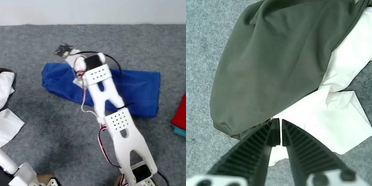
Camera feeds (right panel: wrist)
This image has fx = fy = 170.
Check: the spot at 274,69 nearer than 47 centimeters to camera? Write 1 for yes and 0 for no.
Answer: 1
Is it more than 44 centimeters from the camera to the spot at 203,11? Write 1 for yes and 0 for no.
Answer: 0
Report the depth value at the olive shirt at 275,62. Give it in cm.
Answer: 23.7 centimeters.
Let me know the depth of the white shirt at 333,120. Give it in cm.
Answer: 24.6 centimeters.
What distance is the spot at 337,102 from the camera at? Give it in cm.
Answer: 23.8 centimeters.
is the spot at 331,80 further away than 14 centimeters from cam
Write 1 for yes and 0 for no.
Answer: 1
